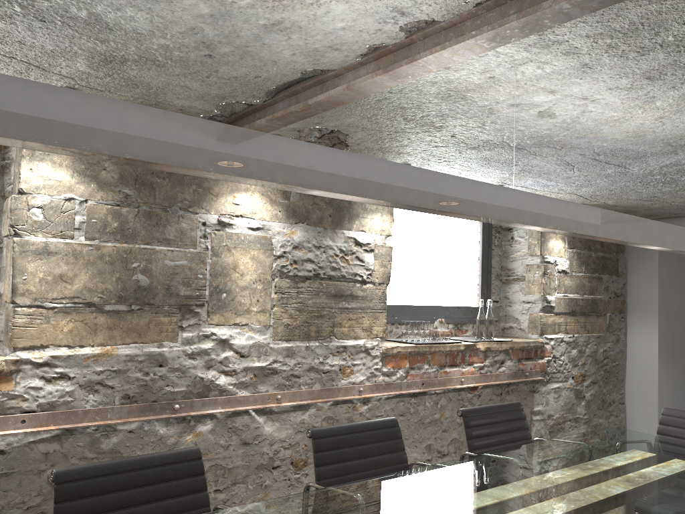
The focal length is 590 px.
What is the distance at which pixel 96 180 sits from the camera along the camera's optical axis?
2605 millimetres

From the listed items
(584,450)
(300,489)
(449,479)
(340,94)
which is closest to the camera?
(340,94)

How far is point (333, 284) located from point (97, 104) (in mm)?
2334

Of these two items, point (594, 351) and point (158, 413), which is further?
point (594, 351)

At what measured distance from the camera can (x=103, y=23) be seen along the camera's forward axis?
1756 mm

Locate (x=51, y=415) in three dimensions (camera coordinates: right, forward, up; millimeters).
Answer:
(-1196, 2436, -650)

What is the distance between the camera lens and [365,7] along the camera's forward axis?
1.60 m

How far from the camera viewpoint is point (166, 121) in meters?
1.22

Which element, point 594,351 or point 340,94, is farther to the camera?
point 594,351

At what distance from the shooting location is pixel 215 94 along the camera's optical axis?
7.77ft

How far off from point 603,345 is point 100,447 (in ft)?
14.0

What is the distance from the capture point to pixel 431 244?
14.7 feet

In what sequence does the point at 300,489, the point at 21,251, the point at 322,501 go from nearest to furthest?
the point at 322,501 → the point at 21,251 → the point at 300,489

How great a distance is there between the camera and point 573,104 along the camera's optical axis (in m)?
2.33

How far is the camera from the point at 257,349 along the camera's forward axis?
3.07m

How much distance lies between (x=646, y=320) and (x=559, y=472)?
3.57 metres

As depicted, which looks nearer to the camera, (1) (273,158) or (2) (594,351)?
(1) (273,158)

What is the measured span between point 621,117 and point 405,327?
75.9 inches

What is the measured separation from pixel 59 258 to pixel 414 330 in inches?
88.0

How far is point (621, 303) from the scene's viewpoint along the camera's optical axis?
17.7 feet

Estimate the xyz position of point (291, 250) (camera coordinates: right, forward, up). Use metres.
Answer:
(-0.28, 3.20, 0.03)

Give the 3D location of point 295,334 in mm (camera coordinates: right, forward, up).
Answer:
(-256, 3223, -420)

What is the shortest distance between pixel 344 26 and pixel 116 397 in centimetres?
187
